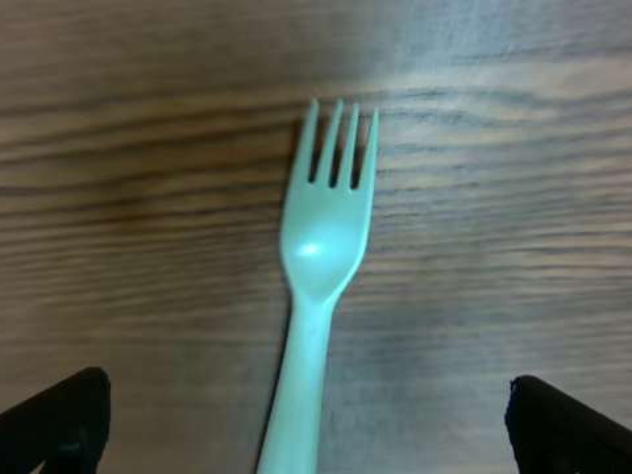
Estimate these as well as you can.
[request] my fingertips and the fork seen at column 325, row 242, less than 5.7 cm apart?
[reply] yes
